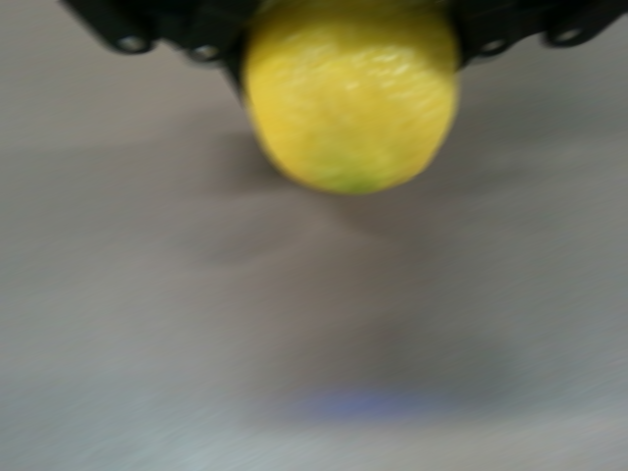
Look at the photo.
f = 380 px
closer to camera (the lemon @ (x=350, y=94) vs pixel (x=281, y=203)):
The lemon @ (x=350, y=94)
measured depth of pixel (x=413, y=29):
9.6 cm
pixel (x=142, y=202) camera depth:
16.5 cm
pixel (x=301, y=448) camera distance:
12.5 cm
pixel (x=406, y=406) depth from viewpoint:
13.1 cm
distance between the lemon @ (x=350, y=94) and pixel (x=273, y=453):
11.4 cm
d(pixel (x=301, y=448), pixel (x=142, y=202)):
11.7 cm
